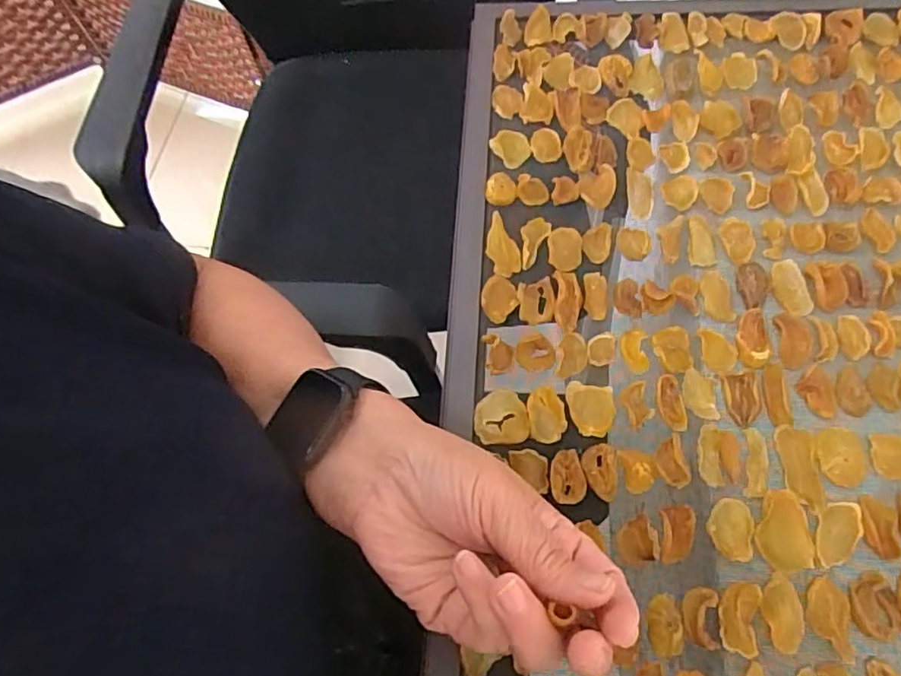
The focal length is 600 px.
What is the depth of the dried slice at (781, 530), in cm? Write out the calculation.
Edge pixels: (771, 490), (793, 571)
Real size ~ 4.3 cm
Size in the image = sqrt((793 - 771)**2 + (571 - 490)**2) = 84 px
Distance = focal length * real size / size in the image = 600 * 4.3 / 84 = 30.7 cm
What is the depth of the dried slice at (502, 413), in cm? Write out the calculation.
Edge pixels: (474, 417), (528, 417)
Real size ~ 3.0 cm
Size in the image = 528 - 474 = 54 px
Distance = focal length * real size / size in the image = 600 * 3.0 / 54 = 33.3 cm
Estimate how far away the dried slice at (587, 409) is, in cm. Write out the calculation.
Edge pixels: (590, 385), (590, 436)
Real size ~ 2.9 cm
Size in the image = 436 - 385 = 51 px
Distance = focal length * real size / size in the image = 600 * 2.9 / 51 = 34.1 cm
